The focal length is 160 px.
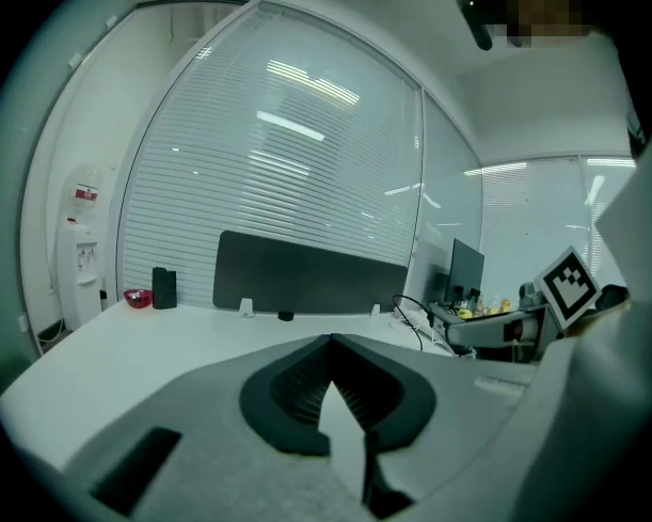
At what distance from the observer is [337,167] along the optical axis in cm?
55.6

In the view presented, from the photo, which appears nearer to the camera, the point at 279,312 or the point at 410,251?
the point at 279,312

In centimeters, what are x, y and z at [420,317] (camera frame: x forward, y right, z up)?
(65.3, 43.2, -25.9)

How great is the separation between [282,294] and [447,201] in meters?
1.192

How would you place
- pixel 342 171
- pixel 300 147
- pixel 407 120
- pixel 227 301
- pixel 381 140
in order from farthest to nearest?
pixel 407 120, pixel 381 140, pixel 342 171, pixel 300 147, pixel 227 301

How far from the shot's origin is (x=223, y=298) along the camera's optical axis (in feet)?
1.419

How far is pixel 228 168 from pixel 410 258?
0.884 metres

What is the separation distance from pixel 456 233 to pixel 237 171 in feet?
4.616

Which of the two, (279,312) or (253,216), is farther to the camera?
(279,312)

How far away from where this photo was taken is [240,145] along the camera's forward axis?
407 mm

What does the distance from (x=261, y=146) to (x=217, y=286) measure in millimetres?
465

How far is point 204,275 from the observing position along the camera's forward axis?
16.66 inches

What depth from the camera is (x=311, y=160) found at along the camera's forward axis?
51.0 centimetres

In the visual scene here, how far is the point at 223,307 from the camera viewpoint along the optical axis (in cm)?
43.8

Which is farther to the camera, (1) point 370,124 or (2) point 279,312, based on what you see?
(1) point 370,124

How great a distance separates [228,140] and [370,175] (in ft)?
1.812

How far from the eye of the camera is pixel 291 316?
1.695 feet

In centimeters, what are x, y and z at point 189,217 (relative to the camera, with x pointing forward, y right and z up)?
(38.2, -40.5, 12.9)

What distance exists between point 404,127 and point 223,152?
0.906 m

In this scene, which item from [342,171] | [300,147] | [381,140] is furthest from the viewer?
[381,140]

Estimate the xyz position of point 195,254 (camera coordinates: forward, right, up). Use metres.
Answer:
(0.405, -0.392, 0.018)

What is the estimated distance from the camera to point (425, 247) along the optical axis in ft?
2.804

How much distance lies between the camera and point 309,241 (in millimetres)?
552
